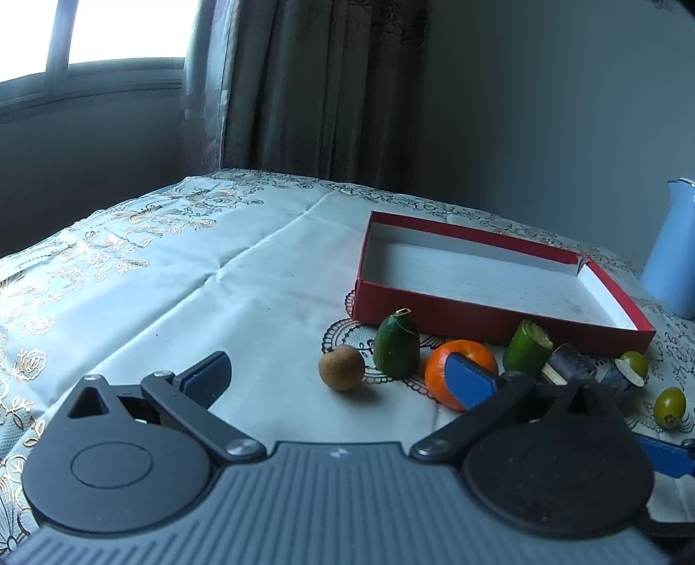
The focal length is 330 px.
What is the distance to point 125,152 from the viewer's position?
642 mm

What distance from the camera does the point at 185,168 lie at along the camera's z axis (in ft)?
2.37

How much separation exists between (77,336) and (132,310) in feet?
0.17

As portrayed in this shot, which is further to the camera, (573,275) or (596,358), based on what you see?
(573,275)

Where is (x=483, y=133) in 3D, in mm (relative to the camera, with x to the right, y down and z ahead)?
(543, -533, 1046)

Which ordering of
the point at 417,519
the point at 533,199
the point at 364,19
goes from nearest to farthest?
the point at 417,519, the point at 364,19, the point at 533,199

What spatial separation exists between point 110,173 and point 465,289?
0.82 meters

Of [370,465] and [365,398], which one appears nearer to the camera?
[370,465]

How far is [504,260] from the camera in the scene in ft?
1.25

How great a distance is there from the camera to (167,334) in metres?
0.20

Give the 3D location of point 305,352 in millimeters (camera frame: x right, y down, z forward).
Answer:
(-22, 50, 208)

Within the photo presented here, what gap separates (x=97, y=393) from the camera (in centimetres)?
7.3

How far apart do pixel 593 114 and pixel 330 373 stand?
3.937 ft

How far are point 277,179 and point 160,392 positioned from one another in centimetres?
56.7

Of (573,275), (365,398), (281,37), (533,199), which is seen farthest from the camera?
(533,199)

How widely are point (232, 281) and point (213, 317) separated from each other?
0.05 meters

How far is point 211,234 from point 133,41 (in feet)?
2.27

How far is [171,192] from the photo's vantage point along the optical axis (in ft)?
1.63

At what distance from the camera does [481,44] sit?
90.9 cm

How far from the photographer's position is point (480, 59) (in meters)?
0.94

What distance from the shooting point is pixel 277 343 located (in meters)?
0.21

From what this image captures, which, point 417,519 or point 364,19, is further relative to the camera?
point 364,19

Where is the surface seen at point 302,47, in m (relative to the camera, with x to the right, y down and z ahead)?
(-0.094, -0.593, 0.688)
